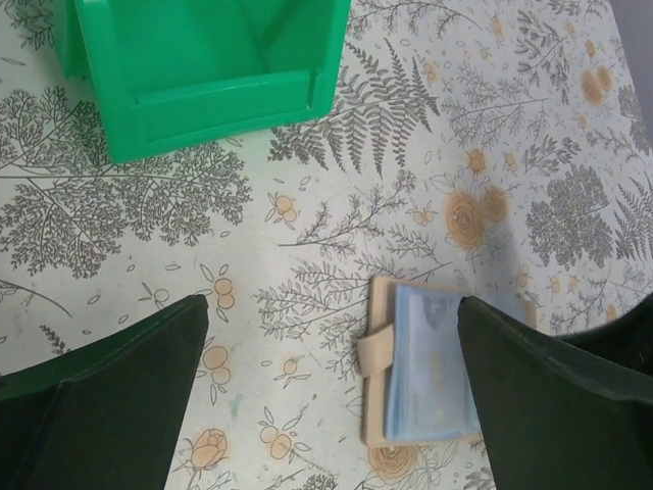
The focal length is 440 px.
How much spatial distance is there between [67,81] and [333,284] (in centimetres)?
17.4

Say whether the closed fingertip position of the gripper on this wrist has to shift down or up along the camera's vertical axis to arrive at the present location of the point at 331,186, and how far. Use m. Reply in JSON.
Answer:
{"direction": "up", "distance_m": 0.058}

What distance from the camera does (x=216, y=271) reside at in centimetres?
23.5

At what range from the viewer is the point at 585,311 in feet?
1.319

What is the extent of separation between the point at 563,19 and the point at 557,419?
1.743ft

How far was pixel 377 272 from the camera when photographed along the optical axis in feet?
0.945

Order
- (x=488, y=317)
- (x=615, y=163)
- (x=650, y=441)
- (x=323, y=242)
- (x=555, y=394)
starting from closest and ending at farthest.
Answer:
(x=650, y=441) → (x=555, y=394) → (x=488, y=317) → (x=323, y=242) → (x=615, y=163)

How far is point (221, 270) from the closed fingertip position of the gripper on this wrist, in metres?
0.105

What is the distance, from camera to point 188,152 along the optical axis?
0.781 feet

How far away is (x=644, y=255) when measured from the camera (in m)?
0.481

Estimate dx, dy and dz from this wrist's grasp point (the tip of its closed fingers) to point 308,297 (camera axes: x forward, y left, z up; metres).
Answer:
(0.111, 0.013, -0.011)

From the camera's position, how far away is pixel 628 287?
45.0 cm

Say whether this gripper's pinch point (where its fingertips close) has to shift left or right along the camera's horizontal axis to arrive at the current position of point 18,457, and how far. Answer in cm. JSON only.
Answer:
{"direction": "left", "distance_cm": 4.7}

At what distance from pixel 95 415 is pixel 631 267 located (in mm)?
531

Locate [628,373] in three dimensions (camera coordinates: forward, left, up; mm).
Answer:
(84, -60, -25)

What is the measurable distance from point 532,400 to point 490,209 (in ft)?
0.938

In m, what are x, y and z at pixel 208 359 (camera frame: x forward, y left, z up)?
(0.225, 0.060, -0.059)

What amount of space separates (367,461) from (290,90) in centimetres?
21.8

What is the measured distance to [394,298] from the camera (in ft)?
0.949

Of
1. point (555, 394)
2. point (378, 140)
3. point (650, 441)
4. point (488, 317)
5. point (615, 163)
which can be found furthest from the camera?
point (615, 163)

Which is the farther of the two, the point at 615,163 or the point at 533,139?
the point at 615,163

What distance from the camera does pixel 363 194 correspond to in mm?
294

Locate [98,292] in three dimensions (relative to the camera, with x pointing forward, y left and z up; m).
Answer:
(0.205, 0.106, -0.022)

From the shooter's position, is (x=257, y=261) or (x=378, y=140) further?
(x=378, y=140)

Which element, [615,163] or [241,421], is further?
[615,163]

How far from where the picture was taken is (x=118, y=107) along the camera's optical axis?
17.8 centimetres

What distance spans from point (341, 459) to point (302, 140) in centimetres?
19.3
